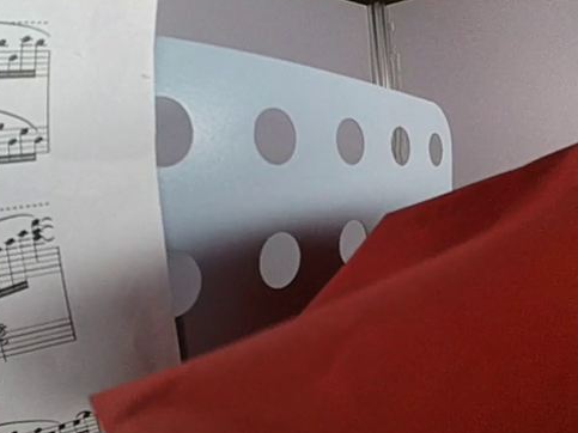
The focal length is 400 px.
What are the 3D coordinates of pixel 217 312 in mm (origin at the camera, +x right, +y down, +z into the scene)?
(-22, 30, 121)

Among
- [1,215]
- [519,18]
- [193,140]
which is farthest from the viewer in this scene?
[519,18]

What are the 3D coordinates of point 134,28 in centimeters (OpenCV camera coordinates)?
(-3.9, -4.8, 9.0)

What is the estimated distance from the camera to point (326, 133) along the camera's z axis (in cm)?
15.3

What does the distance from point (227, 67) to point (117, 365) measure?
9.4 centimetres

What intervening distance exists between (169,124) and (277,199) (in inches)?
1.81

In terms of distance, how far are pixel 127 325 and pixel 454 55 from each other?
75.1 cm

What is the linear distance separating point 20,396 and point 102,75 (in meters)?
0.08

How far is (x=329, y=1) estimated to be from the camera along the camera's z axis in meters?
0.72

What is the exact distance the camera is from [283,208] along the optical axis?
0.453ft

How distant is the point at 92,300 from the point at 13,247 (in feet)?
0.08

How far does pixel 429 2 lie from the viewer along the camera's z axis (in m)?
0.68

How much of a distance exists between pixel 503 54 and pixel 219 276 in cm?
68.6

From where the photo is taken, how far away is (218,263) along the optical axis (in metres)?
0.12

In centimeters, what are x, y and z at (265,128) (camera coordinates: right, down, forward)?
(-0.8, -2.9, 13.2)

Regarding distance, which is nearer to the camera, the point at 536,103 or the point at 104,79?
the point at 104,79

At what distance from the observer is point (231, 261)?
124 millimetres

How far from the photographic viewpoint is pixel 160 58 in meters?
0.10

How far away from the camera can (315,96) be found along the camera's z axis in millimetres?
149

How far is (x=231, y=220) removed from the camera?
0.12 meters

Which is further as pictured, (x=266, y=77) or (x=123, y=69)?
(x=266, y=77)

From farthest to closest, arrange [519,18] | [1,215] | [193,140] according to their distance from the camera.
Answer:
[519,18]
[193,140]
[1,215]

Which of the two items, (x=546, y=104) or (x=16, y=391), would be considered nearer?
(x=16, y=391)
